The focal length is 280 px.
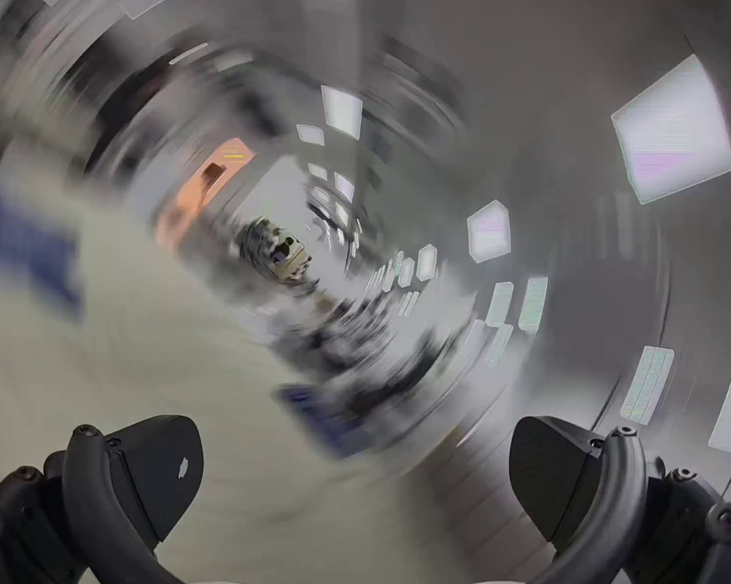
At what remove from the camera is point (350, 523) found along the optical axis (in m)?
0.584

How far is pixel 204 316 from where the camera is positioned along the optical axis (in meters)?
0.825

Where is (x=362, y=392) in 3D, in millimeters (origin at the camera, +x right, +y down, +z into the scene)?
(-29, 1089, 2894)

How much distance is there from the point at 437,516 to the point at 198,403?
94.5 cm

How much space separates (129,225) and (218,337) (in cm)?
54.1

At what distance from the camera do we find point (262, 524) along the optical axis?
0.342 meters

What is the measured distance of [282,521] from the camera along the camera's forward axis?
39.2 cm

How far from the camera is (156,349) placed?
45.9 centimetres

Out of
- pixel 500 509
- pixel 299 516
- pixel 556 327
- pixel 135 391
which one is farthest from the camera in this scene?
pixel 556 327

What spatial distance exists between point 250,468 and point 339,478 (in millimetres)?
438

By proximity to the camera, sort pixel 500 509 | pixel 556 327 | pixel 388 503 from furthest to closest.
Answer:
1. pixel 556 327
2. pixel 388 503
3. pixel 500 509

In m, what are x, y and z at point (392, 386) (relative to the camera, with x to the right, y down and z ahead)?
(0.291, 1.020, 2.873)

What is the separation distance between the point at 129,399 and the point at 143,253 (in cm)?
62.2

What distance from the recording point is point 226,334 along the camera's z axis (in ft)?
2.913

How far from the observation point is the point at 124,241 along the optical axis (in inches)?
24.68

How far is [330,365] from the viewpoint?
14.419ft

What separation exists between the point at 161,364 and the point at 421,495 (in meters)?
1.108

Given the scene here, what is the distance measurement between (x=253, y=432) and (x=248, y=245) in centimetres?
725.3

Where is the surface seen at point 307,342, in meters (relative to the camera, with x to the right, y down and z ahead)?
(-0.962, 0.838, 4.481)

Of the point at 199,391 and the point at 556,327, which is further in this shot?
the point at 556,327

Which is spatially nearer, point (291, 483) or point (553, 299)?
point (291, 483)

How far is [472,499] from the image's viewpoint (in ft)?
2.598

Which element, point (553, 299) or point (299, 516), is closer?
point (299, 516)
